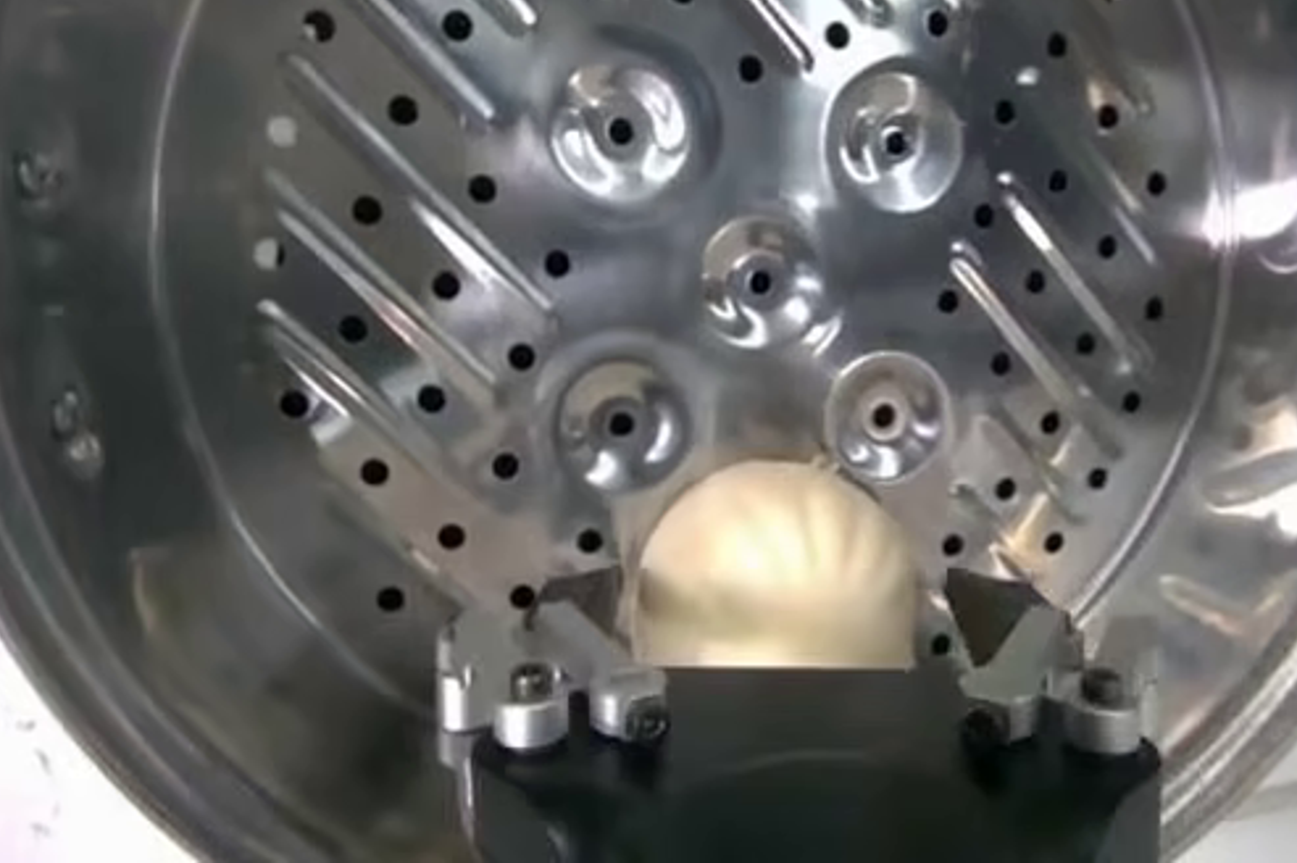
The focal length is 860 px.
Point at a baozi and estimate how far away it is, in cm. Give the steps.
Location: (772, 567)
Edges: (640, 564), (911, 564)
Size in the image = 911 − 640 = 271 px
True size ≈ 7.4 cm
Distance = focal length × true size ÷ size in the image = 860 × 7.4 ÷ 271 = 23.5 cm
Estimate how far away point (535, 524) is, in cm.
21.8
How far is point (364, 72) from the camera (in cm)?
19.1
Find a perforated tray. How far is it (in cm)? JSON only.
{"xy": [764, 211], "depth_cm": 21.7}
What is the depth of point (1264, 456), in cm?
22.9
